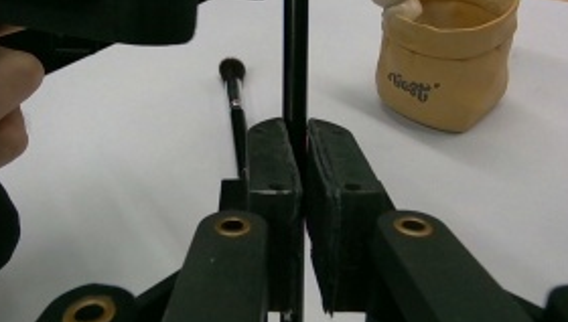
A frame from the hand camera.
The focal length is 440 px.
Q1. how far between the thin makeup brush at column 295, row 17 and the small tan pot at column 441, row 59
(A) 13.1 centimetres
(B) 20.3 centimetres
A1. B

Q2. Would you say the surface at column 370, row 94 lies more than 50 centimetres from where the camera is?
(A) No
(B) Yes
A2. A

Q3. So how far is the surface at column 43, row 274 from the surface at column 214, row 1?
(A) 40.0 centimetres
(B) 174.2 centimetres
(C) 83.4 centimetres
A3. A

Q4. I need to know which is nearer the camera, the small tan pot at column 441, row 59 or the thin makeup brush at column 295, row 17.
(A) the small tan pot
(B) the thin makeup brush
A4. B

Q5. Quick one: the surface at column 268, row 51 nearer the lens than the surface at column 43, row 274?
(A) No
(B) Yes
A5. A

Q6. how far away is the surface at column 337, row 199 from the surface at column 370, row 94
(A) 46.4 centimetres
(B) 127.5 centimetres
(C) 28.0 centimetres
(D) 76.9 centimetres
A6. C

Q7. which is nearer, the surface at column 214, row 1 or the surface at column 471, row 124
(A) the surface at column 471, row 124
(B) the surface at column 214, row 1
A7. A

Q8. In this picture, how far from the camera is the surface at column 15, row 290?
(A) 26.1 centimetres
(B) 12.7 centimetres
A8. A

